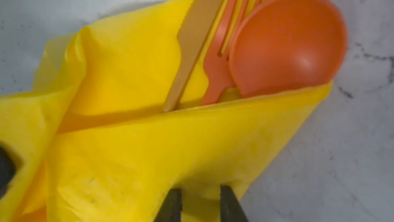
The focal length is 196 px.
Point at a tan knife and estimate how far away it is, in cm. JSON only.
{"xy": [209, 6], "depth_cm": 9.3}
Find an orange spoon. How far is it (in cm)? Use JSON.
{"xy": [287, 43], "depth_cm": 8.0}
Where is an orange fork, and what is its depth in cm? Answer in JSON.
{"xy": [218, 71], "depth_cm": 9.3}
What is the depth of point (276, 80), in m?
0.084
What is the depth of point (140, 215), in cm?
10.4
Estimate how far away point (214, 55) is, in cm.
9.3
